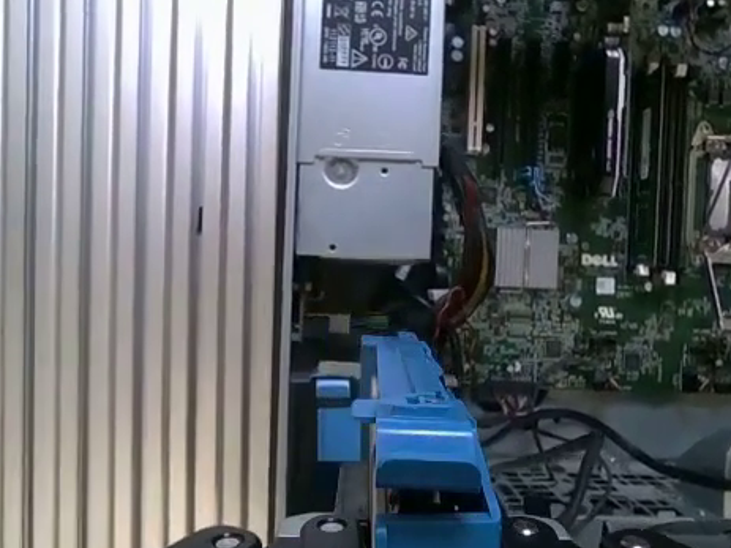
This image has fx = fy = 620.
I'm wondering how far the point at (112, 79) is from the point at (528, 111). Use cm. Just the number.
Answer: 29.9
I'm wondering how far the point at (141, 509) is from the blue carrier @ (427, 496). Use cm. Just the number.
Answer: 40.9
I'm wondering how far the point at (198, 444) is from the point at (644, 435). Use cm. Just the number.
Answer: 32.8
I'm wondering how far the point at (716, 215) is from the point at (215, 416). Use cm. Just the number.
Answer: 38.9
Let me know the depth of the point at (112, 79). Use cm. Just the number.
Answer: 45.1
For this image, determine the depth of the blue carrier @ (427, 496). Use cm. Just the number.
Answer: 10.7
What's the depth to the point at (215, 416), in cm? Just the number.
Answer: 45.1
Guess how far the point at (198, 444) is from the lens. Use cm. Just the number.
Answer: 45.2
